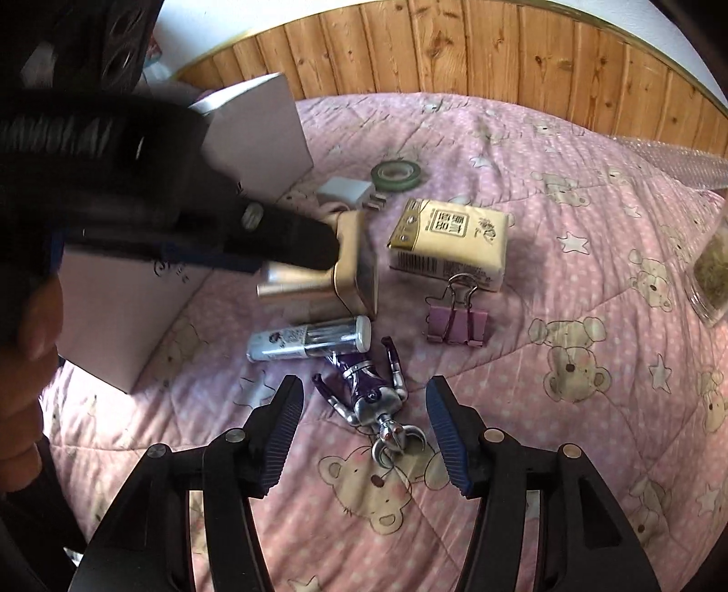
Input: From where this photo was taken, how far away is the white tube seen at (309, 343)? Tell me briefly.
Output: Estimated at 14.7 centimeters.
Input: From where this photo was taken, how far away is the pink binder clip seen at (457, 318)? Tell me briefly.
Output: Estimated at 14.9 centimeters.
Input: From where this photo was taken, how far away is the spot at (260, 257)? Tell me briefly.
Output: Estimated at 7.1 centimeters.
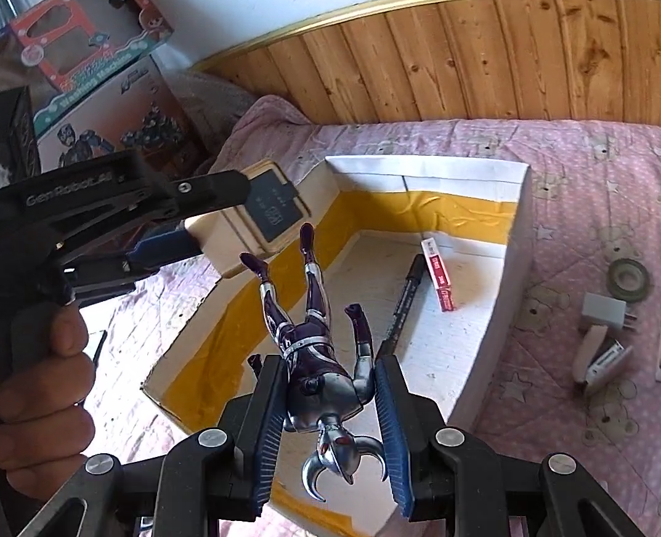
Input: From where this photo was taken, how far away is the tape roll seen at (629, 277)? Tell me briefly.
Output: Estimated at 28.5 centimeters.
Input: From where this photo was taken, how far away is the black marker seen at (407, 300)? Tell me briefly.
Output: Estimated at 37.5 centimeters.
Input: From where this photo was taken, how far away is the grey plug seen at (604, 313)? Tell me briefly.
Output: Estimated at 26.5 centimeters.
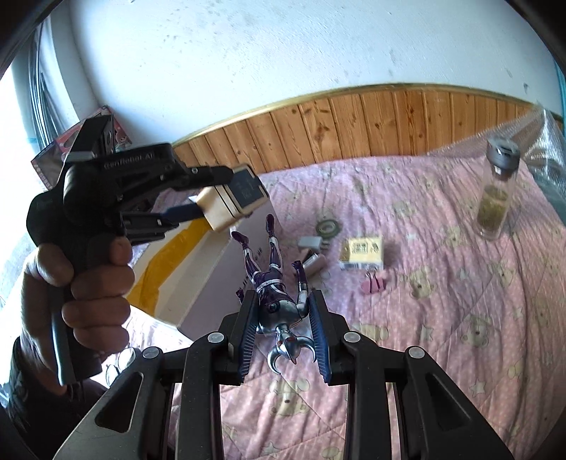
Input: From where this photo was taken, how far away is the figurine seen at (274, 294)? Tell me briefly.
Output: Estimated at 12.4 centimeters.
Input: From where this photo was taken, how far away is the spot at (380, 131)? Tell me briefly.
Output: Estimated at 53.7 centimeters.
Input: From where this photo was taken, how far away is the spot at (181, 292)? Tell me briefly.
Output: Estimated at 45.0 centimeters.
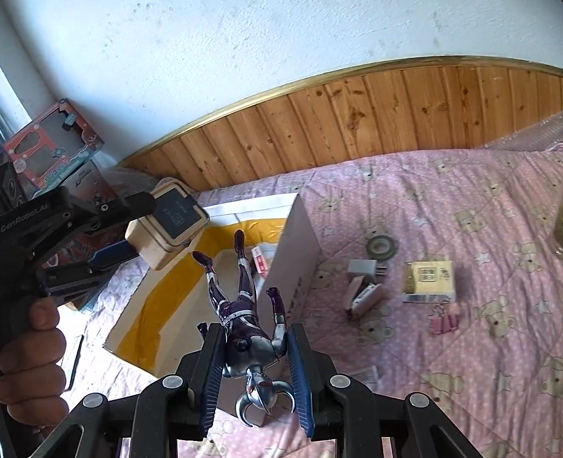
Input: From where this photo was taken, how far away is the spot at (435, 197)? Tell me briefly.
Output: Estimated at 45.2 centimeters.
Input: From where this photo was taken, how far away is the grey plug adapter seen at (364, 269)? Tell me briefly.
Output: Estimated at 37.4 centimeters.
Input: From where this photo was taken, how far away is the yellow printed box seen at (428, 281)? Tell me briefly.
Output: Estimated at 30.9 centimeters.
